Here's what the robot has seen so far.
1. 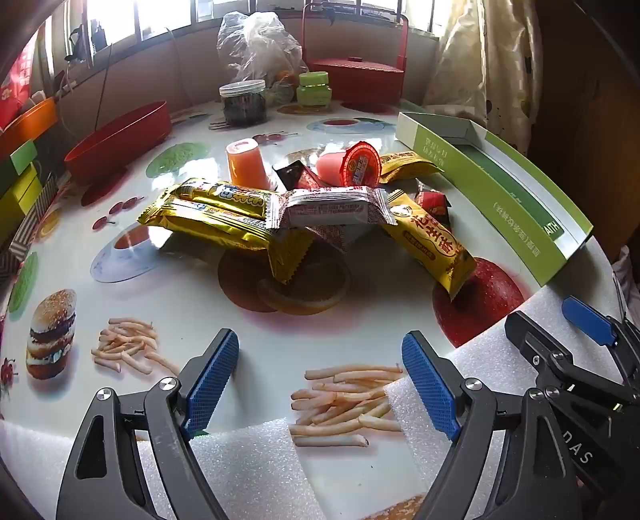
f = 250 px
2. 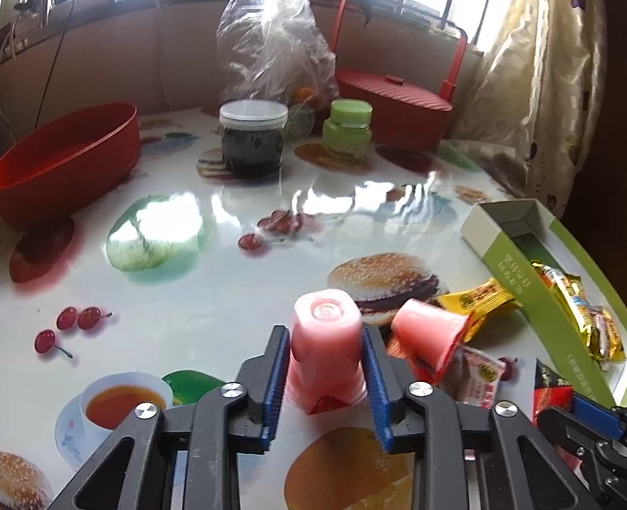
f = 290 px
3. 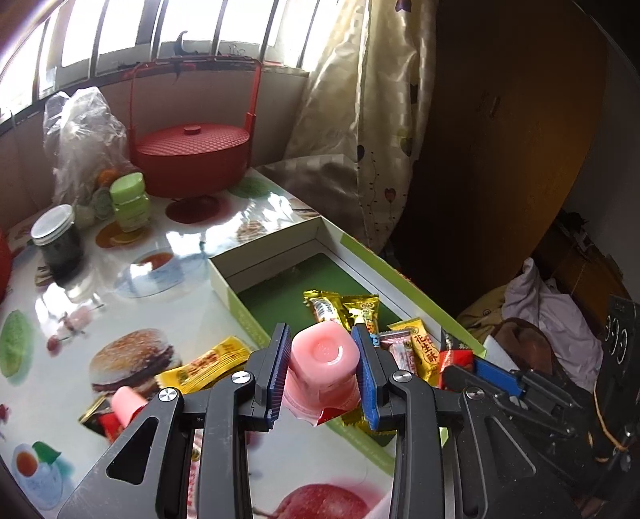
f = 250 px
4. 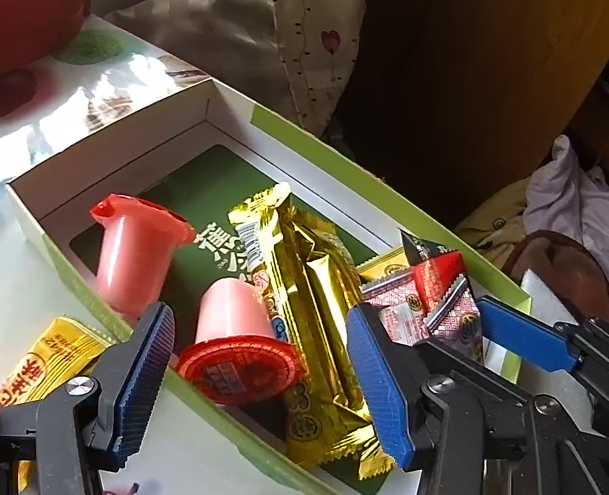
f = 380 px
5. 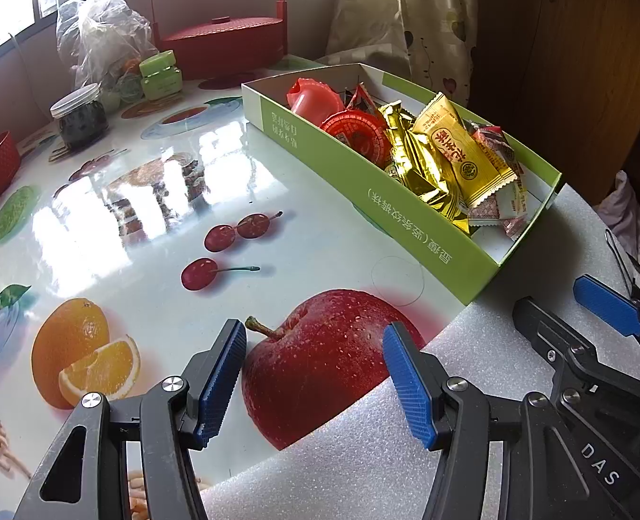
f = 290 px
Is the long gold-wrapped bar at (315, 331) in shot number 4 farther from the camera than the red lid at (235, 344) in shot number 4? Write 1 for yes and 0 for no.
1
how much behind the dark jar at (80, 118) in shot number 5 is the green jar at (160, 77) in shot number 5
The range offset of the green jar at (160, 77) in shot number 5 beyond the dark jar at (80, 118) in shot number 5 is 4.8 centimeters.
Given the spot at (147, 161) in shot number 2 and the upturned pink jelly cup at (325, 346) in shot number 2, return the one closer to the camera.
Of the spot at (147, 161) in shot number 2 and the upturned pink jelly cup at (325, 346) in shot number 2, nearest the camera position is the upturned pink jelly cup at (325, 346) in shot number 2.
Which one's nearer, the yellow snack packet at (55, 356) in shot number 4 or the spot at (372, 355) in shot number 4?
Between the yellow snack packet at (55, 356) in shot number 4 and the spot at (372, 355) in shot number 4, the one that comes first in depth is the spot at (372, 355) in shot number 4.
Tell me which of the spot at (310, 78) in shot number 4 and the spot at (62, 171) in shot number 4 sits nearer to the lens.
Looking at the spot at (310, 78) in shot number 4 and the spot at (62, 171) in shot number 4, the camera sits closer to the spot at (62, 171) in shot number 4.
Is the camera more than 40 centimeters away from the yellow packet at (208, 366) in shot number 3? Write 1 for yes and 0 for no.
0
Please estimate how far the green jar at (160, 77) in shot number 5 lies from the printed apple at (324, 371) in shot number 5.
Measured in 3D, the distance from the green jar at (160, 77) in shot number 5 to the printed apple at (324, 371) in shot number 5 is 37.3 centimeters.
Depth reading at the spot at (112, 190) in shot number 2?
The range from the camera to the spot at (112, 190) in shot number 2 is 23.8 centimeters.
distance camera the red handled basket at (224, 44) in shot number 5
The camera sees the red handled basket at (224, 44) in shot number 5 at a depth of 31.5 centimeters.
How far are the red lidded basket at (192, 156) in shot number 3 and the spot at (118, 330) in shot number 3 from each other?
The distance of the red lidded basket at (192, 156) in shot number 3 from the spot at (118, 330) in shot number 3 is about 25.2 centimeters.
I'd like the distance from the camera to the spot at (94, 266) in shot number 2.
The depth of the spot at (94, 266) in shot number 2 is 17.2 centimeters.
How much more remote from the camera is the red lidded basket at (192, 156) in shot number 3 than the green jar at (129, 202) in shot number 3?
The extra depth of the red lidded basket at (192, 156) in shot number 3 over the green jar at (129, 202) in shot number 3 is 6.1 centimeters.
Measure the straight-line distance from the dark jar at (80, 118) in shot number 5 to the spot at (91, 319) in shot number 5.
As the crow flies, the dark jar at (80, 118) in shot number 5 to the spot at (91, 319) in shot number 5 is 27.4 centimeters.
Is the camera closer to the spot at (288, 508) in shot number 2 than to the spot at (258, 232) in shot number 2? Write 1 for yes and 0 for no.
1
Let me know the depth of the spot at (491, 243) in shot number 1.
The depth of the spot at (491, 243) in shot number 1 is 16.5 centimeters.
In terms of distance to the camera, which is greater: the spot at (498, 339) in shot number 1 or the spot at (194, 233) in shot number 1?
From the camera's viewpoint, the farther of the spot at (498, 339) in shot number 1 and the spot at (194, 233) in shot number 1 is the spot at (194, 233) in shot number 1.
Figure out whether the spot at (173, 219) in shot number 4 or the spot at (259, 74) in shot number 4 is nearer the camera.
Depth-wise, of the spot at (259, 74) in shot number 4 and the spot at (173, 219) in shot number 4, the nearer is the spot at (173, 219) in shot number 4.
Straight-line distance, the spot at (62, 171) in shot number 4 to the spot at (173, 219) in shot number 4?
A straight line from the spot at (62, 171) in shot number 4 to the spot at (173, 219) in shot number 4 would be 7.2 centimeters long.
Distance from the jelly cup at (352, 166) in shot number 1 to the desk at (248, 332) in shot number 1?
Between the desk at (248, 332) in shot number 1 and the jelly cup at (352, 166) in shot number 1, the distance is 12.8 centimeters.
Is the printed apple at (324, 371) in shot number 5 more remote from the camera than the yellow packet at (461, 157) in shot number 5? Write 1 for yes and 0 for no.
0
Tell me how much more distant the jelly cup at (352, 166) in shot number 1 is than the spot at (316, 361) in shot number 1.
Relative to the camera, the jelly cup at (352, 166) in shot number 1 is deeper than the spot at (316, 361) in shot number 1 by 4.7 centimeters.
